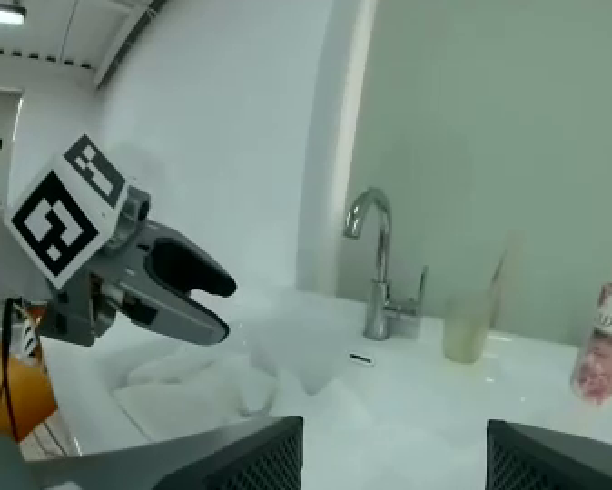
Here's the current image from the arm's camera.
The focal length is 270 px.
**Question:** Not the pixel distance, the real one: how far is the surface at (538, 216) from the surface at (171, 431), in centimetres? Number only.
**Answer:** 74.0

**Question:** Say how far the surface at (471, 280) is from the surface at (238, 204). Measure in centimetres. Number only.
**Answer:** 68.6

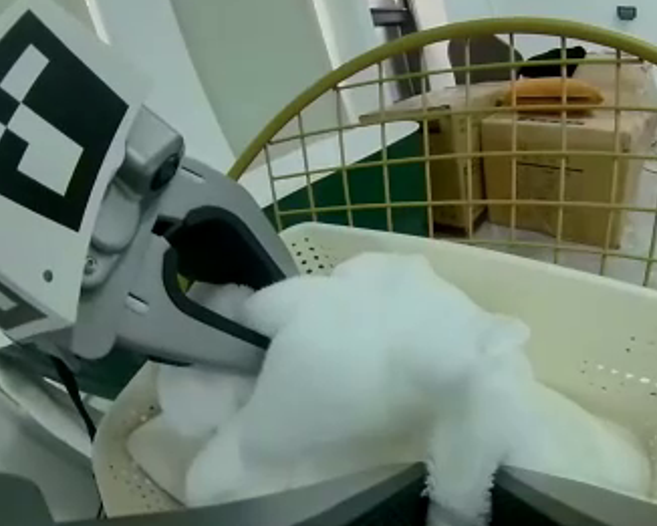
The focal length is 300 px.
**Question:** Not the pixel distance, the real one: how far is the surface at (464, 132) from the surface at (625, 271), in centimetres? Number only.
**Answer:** 75.0

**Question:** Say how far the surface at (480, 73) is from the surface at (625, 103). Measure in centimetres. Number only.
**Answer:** 80.9

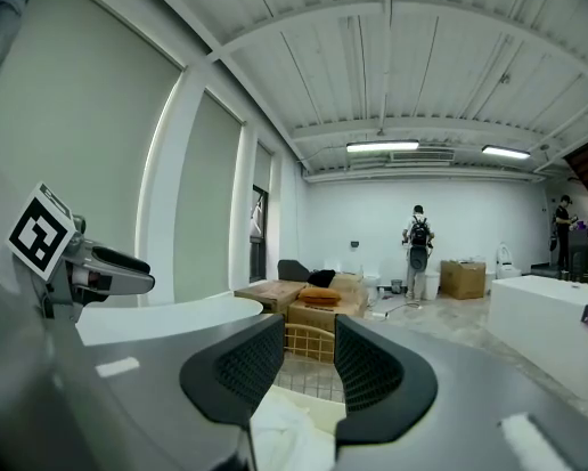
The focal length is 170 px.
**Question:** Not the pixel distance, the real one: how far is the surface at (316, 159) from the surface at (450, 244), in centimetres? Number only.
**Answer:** 338.6

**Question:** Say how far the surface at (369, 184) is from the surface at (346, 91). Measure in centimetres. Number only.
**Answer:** 216.0

